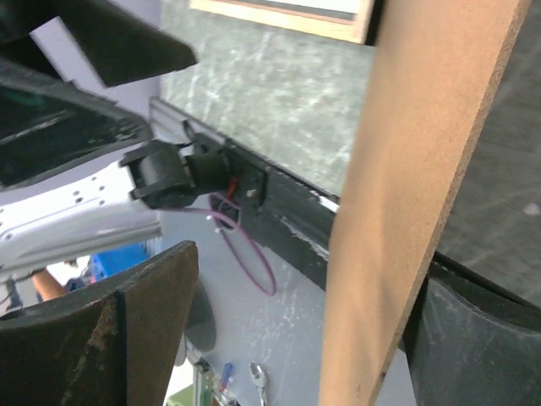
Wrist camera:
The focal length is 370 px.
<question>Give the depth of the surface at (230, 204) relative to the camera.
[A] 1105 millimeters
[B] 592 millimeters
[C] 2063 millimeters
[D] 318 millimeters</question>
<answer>[B] 592 millimeters</answer>
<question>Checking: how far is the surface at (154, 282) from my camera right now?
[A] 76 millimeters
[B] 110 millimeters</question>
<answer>[B] 110 millimeters</answer>
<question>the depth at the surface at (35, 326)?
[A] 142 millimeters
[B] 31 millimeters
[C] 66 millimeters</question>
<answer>[C] 66 millimeters</answer>
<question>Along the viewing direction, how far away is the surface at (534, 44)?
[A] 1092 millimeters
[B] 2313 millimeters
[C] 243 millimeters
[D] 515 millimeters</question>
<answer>[C] 243 millimeters</answer>
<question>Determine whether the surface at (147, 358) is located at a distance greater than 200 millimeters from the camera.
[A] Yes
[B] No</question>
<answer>[B] No</answer>
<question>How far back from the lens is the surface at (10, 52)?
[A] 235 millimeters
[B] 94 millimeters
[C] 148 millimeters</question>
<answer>[A] 235 millimeters</answer>
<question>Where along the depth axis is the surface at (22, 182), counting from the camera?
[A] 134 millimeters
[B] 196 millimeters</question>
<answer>[B] 196 millimeters</answer>
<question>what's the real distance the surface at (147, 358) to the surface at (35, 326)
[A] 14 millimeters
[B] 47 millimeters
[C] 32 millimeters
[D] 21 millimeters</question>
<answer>[B] 47 millimeters</answer>
